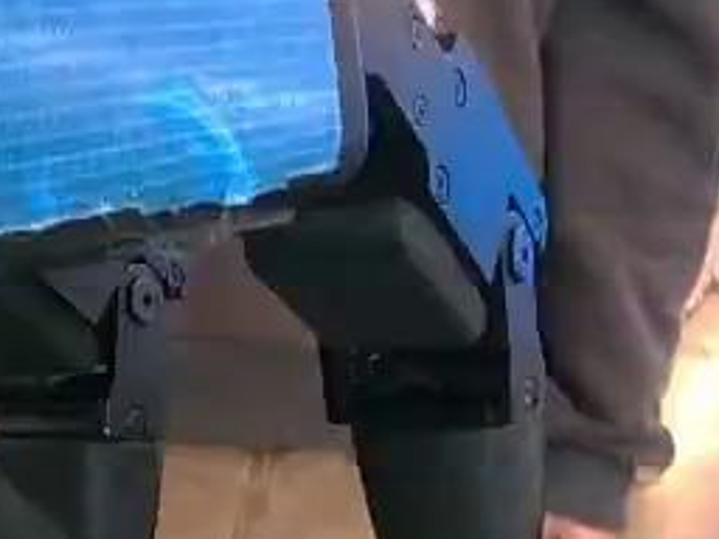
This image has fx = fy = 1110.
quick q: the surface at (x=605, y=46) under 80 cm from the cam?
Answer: yes
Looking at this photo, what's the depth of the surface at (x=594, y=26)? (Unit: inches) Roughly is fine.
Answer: About 22 in from the camera.
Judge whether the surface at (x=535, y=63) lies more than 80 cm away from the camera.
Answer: no
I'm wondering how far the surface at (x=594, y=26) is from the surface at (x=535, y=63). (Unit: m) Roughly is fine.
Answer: My estimate is 0.04 m.
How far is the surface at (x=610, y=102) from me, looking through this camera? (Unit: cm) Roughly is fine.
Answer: Somewhere near 57 cm.
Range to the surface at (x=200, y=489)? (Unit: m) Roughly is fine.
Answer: Maybe 0.59 m.
